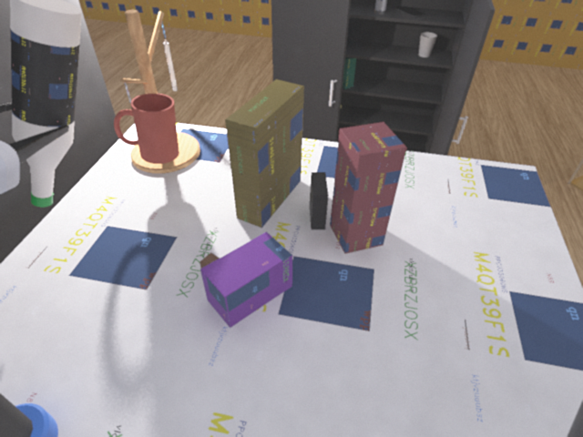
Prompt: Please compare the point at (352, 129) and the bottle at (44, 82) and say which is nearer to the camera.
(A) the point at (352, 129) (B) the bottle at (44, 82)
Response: B

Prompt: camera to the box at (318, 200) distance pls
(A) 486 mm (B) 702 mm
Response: B

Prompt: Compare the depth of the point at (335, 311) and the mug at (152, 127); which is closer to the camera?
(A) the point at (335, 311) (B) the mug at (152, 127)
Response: A

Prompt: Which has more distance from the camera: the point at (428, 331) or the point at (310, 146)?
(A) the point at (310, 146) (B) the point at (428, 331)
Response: A

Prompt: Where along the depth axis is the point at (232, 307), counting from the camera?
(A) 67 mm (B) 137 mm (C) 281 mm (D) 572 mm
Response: D

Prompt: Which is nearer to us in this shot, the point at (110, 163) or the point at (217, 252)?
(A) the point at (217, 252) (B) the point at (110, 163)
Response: A

